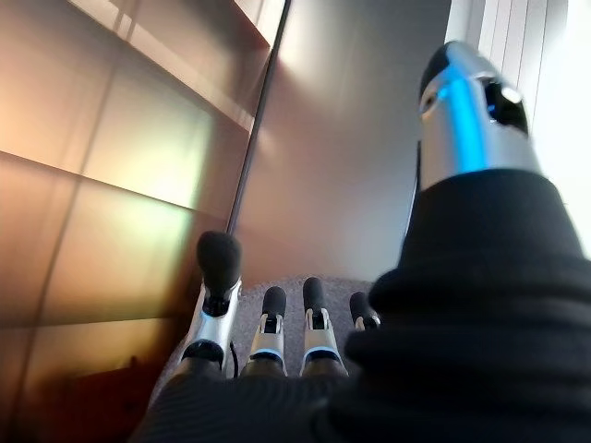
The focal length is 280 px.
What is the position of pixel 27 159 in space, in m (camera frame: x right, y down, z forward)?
(-0.699, -0.172, 0.744)

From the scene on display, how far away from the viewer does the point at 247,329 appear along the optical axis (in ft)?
2.238

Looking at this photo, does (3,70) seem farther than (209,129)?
No

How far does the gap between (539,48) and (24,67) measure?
183.5 cm

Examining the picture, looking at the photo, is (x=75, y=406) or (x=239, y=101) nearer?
(x=75, y=406)

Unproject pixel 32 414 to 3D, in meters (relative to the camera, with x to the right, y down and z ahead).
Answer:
(-0.766, 0.565, 0.817)

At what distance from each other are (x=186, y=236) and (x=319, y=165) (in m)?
0.617

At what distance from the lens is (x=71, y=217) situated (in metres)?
0.843

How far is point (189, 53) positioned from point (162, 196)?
0.540 meters

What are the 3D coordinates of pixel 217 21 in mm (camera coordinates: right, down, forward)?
(-297, -807, 1128)

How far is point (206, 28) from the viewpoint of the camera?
1093mm

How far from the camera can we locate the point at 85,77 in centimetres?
81.7

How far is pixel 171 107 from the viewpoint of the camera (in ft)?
3.388

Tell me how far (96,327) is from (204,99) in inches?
36.06

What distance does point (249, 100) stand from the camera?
132.2 cm

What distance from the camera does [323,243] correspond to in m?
1.080

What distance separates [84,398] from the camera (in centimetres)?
92.9

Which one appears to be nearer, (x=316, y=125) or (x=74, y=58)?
(x=74, y=58)

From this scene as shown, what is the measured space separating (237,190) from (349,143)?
1.845 ft

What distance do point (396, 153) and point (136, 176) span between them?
0.904 m

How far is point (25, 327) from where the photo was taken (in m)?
0.786
